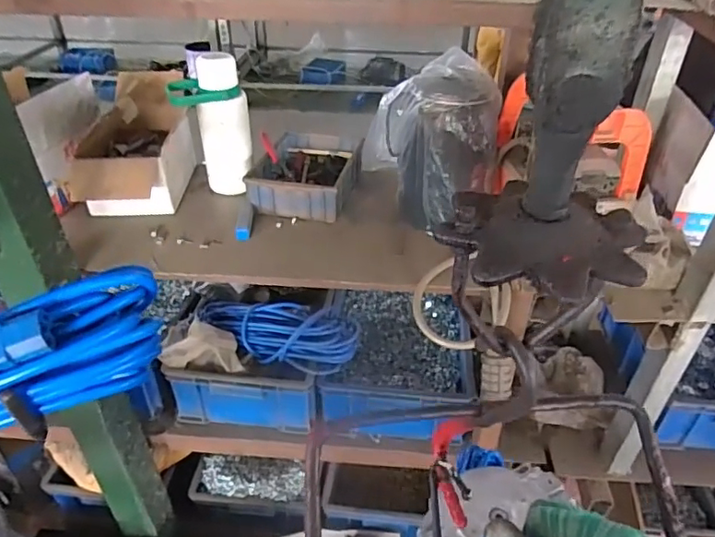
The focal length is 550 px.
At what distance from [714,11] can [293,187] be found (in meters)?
0.647

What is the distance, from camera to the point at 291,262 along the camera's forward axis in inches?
38.69

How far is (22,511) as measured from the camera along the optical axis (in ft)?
4.484

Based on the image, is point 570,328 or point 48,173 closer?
point 48,173

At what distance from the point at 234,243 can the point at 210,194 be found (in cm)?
19.4

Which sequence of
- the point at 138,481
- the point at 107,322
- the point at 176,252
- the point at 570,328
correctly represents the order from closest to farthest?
the point at 107,322 < the point at 176,252 < the point at 138,481 < the point at 570,328

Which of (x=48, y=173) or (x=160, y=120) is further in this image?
(x=160, y=120)

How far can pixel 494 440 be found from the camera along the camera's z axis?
1.078m

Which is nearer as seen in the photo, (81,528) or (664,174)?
(664,174)

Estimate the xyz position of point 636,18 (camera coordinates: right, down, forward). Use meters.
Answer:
(0.080, -0.071, 0.157)

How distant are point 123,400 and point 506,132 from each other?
2.760 feet

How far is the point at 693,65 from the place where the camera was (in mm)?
1074

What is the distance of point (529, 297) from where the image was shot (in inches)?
33.42

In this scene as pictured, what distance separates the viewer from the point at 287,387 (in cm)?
106.9

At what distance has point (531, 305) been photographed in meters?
0.854

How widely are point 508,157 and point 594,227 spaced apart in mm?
775

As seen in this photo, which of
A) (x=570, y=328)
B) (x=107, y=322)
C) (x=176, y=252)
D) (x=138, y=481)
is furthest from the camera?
(x=570, y=328)

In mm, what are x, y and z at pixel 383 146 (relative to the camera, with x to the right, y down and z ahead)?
(50, -233, 1048)

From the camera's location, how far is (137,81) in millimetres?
1135

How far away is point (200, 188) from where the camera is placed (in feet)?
3.605

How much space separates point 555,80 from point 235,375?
98.6 centimetres

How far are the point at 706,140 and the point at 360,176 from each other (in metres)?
0.611

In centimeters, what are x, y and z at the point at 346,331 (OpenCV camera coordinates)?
(-2.1, 12.4, 107.7)
